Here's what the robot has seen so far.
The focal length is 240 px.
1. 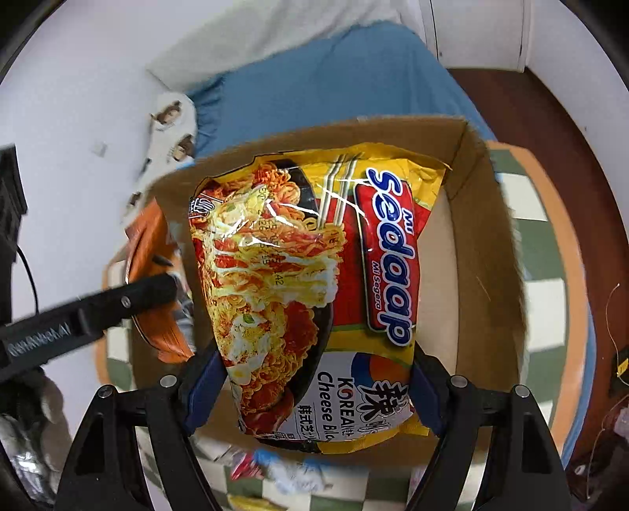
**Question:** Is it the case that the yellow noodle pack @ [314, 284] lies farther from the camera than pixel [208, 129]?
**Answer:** no

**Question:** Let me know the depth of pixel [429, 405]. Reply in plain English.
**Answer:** 67 millimeters from the camera.

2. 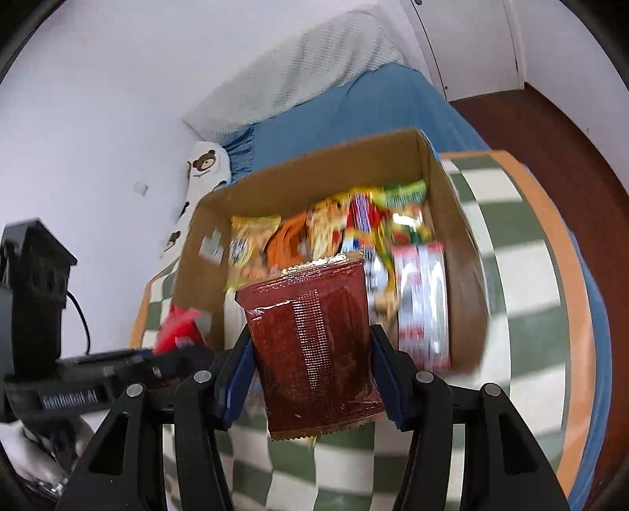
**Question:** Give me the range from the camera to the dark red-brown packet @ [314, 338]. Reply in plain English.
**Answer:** 102 millimeters or so.

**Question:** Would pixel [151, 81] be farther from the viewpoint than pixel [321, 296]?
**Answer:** yes

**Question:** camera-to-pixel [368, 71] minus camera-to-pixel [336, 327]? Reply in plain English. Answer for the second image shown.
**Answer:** By about 1030 millimeters.

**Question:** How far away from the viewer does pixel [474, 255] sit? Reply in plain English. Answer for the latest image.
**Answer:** Depth: 165 millimeters.

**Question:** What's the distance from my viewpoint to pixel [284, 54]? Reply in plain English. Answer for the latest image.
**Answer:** Roughly 1036 millimeters.

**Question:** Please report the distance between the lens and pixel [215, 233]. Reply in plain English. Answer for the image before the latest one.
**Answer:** It's 85 millimeters away.

